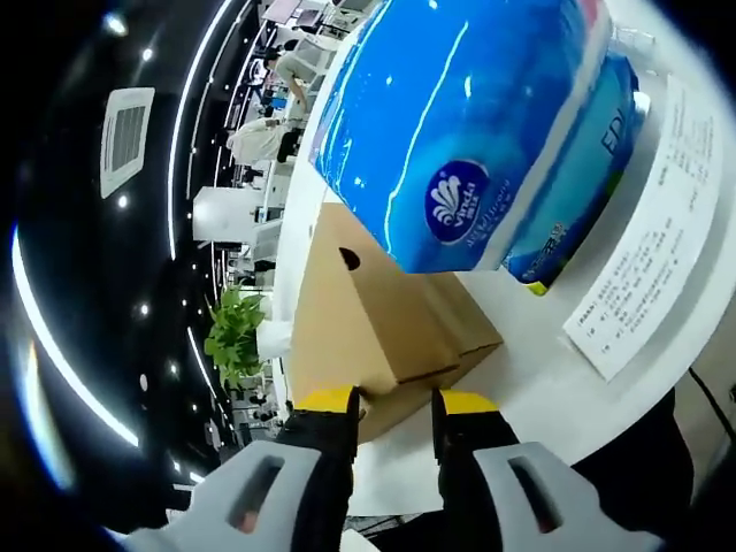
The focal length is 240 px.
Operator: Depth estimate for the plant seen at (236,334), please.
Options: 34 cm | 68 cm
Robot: 68 cm
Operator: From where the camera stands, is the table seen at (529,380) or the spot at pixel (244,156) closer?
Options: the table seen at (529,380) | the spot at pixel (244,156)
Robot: the table seen at (529,380)
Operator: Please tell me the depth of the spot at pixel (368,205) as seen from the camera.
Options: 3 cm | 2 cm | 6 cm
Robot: 6 cm
